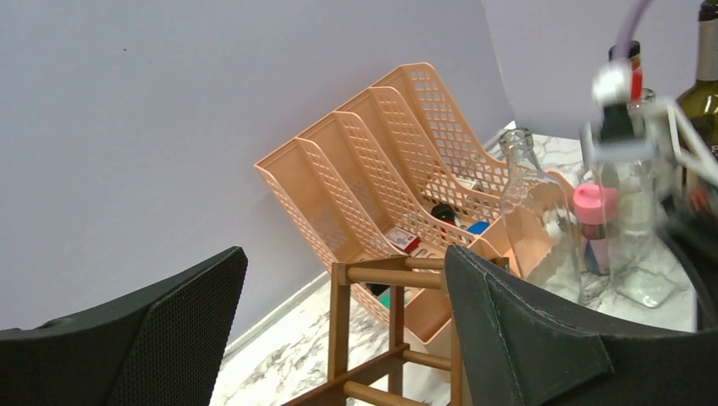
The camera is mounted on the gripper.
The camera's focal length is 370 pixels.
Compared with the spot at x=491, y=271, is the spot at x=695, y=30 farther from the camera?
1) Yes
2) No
1)
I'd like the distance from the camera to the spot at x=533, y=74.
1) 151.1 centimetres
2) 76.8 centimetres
2)
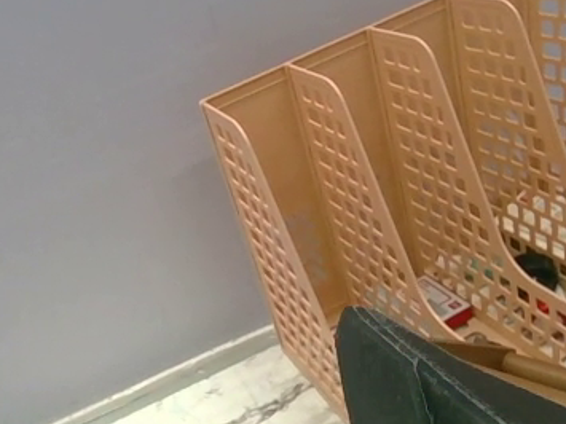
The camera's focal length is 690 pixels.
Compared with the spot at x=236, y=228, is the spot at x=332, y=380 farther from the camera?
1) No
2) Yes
1)
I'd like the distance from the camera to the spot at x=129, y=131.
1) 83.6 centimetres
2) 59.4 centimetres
2)
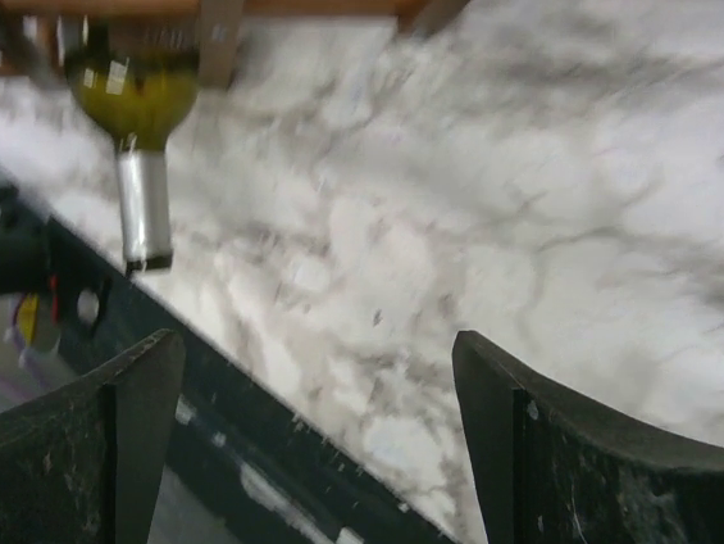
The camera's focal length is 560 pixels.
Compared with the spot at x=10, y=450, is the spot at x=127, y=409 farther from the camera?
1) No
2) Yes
2)
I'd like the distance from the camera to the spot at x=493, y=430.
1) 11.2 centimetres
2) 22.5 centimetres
1)
